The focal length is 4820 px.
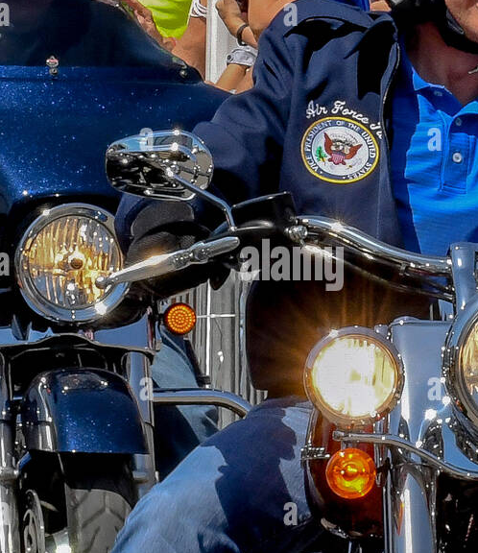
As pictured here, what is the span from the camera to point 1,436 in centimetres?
1070

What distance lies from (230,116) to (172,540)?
82 centimetres

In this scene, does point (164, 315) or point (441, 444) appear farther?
point (164, 315)

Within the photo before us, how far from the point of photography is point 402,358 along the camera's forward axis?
21.6ft

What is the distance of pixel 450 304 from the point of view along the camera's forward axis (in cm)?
747

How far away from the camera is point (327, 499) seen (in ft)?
22.3

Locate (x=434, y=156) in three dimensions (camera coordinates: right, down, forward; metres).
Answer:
(0.30, -0.19, 7.52)

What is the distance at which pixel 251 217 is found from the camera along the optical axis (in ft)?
22.7

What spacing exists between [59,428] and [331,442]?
3.55 meters

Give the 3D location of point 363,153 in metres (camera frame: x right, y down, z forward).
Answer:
(0.19, -0.19, 7.39)

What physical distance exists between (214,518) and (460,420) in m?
0.76

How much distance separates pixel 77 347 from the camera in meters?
10.8

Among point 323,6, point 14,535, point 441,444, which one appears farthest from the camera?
point 14,535

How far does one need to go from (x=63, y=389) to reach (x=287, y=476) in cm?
334

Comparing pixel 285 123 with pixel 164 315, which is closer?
pixel 285 123

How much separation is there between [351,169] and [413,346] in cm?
82

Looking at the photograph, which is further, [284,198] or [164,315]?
[164,315]

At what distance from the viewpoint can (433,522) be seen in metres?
6.59

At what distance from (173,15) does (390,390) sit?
1192 cm

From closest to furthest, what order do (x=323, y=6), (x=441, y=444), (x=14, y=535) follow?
(x=441, y=444) → (x=323, y=6) → (x=14, y=535)

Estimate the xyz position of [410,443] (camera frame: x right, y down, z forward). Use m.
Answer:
(0.23, 0.22, 6.45)

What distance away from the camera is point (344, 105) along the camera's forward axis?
746 centimetres

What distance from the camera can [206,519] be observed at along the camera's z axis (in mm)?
7116
